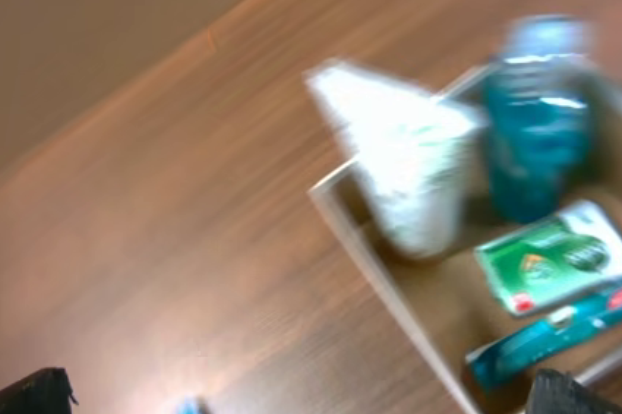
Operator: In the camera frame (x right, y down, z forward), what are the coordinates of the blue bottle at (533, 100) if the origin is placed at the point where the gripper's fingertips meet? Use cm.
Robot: (12.3, -9.9, 15.6)
